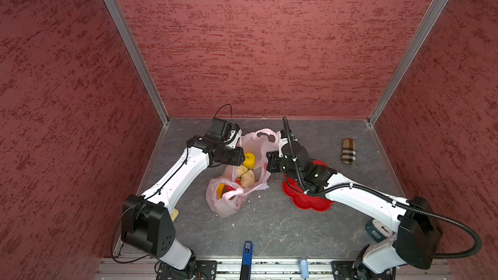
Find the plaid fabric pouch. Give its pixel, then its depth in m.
(349, 152), 1.056 m
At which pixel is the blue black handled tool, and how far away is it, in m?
(248, 245), 0.781 m
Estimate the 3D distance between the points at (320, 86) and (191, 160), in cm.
79.7
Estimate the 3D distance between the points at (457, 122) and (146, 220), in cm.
99.3
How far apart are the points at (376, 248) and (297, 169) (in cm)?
30.9
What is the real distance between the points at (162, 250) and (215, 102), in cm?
84.3
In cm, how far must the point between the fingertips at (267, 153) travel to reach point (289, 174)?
17.5
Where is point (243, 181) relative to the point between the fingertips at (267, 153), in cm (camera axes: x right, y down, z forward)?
-10.0, 12.8, 12.3
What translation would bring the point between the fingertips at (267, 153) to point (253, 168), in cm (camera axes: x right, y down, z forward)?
-6.0, 8.2, 19.4
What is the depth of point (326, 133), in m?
1.188
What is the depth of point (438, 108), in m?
0.822
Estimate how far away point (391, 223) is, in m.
0.463
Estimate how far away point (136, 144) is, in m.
1.003
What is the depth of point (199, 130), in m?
1.190
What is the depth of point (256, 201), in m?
0.929
